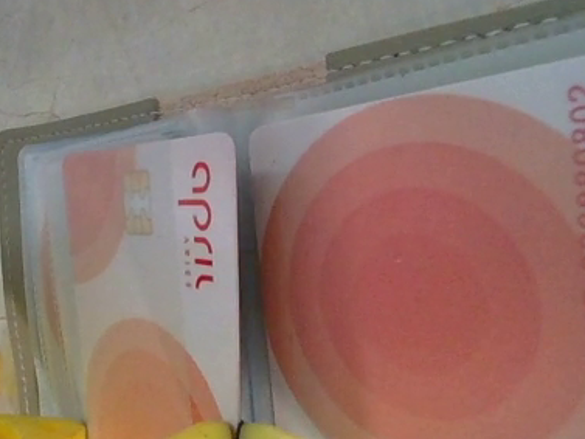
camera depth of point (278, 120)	4 inches
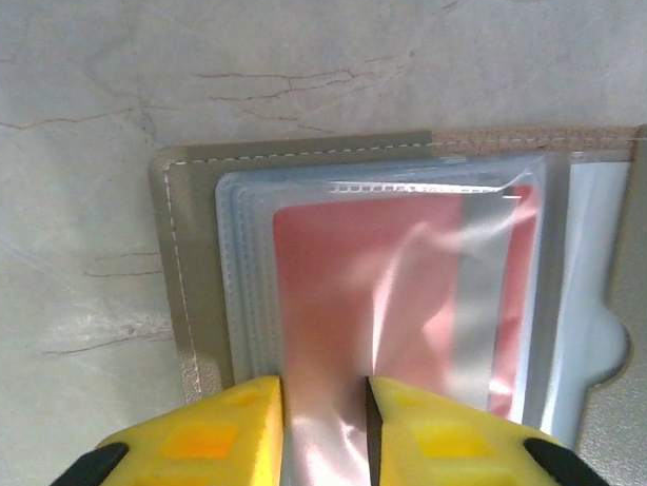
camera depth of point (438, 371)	4 inches
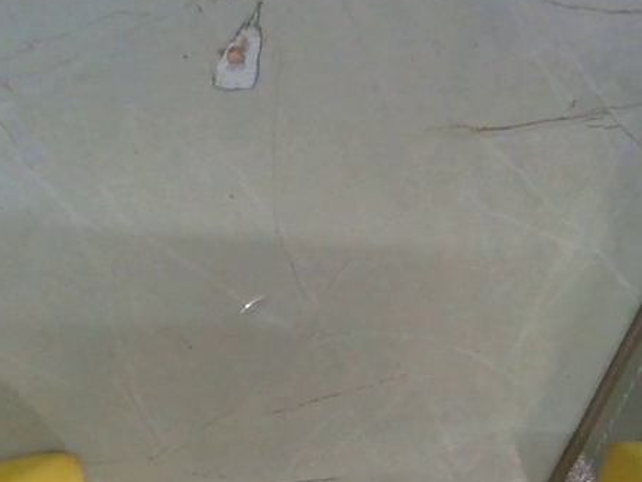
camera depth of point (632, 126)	4 inches
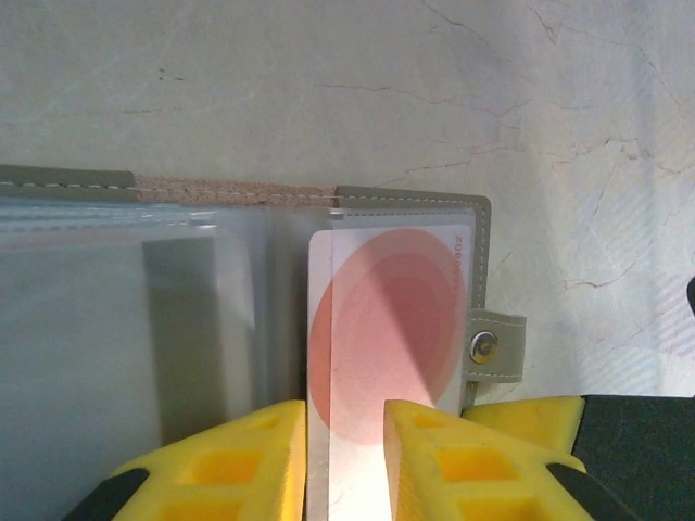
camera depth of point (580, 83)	7 inches
